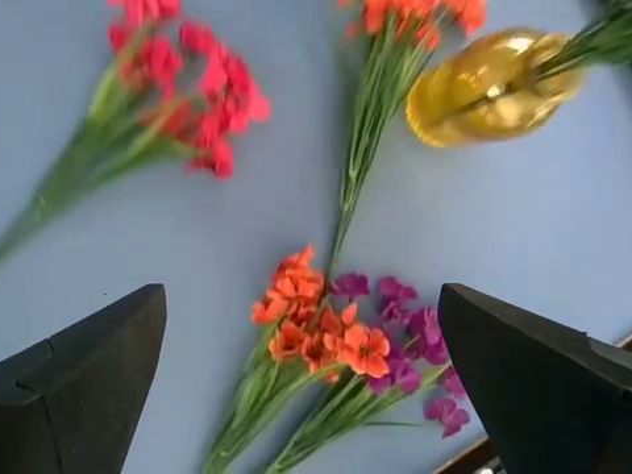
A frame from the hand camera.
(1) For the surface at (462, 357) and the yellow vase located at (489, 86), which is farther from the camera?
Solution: yellow vase located at (489, 86)
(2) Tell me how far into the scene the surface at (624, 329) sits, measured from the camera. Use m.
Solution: 0.402
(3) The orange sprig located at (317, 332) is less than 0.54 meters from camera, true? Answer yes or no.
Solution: Yes.
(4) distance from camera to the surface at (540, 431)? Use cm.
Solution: 8.0
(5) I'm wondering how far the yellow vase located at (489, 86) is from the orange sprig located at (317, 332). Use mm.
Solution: 198
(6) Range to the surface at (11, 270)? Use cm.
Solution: 30.6
